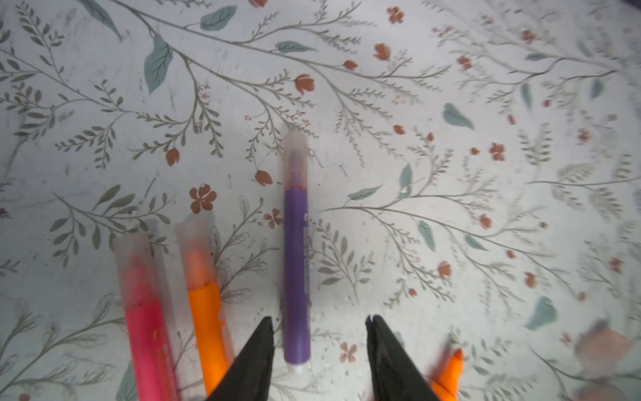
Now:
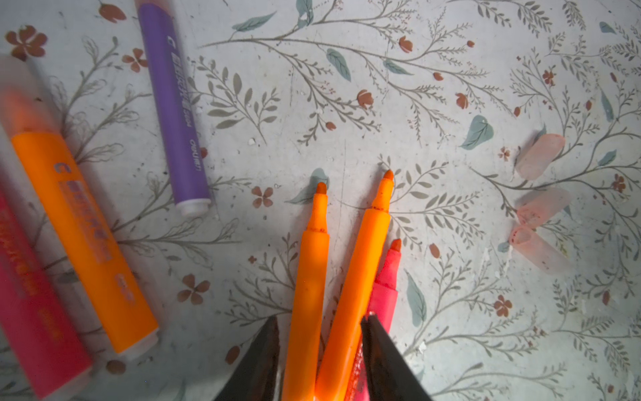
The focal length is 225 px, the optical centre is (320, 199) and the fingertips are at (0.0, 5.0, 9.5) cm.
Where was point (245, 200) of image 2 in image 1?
[334, 354]
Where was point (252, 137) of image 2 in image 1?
[348, 295]
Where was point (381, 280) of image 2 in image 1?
out of view
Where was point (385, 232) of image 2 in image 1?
out of view
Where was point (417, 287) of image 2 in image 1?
out of view
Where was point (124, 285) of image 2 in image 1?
out of view
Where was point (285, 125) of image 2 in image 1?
[376, 287]
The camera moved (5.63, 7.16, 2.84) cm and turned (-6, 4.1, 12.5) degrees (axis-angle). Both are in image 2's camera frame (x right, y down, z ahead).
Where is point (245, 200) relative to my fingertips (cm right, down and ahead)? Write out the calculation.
Match in image 1: (334, 354)
Lens distortion: small, but non-square pixels can throw off triangulation
Depth ≈ 12.1 cm
Right of the camera = (x − centre x) × depth ÷ focal length = (245 − 320) × 12.1 ÷ 225 = -4.0 cm
Down from the camera = (y − centre y) × depth ÷ focal length = (200 − 199) × 12.1 ÷ 225 = 0.1 cm
Offset = (right, down, depth) − fingertips = (-4.0, 0.1, 12.1) − (0.0, 5.0, 9.5) = (-4.0, -4.9, 2.6) cm
Between the fingers? no
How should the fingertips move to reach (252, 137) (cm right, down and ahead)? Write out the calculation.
Match in image 1: (348, 295)
Lens distortion: small, but non-square pixels can throw off triangulation
Depth ≈ 12.6 cm
Right of the camera ≈ -3.8 cm
Down from the camera ≈ -3.3 cm
Offset = (right, down, depth) − fingertips = (-3.8, -3.3, 12.6) − (0.0, 5.0, 9.5) = (-3.8, -8.3, 3.1) cm
Between the fingers? no
